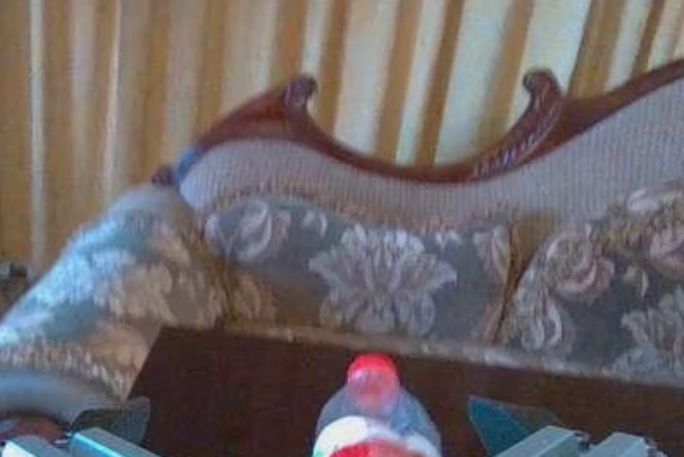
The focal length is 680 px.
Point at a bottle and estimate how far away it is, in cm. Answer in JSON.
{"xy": [371, 426], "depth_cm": 34.9}
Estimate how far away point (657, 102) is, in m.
1.593
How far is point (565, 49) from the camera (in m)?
2.022
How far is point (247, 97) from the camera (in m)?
2.137
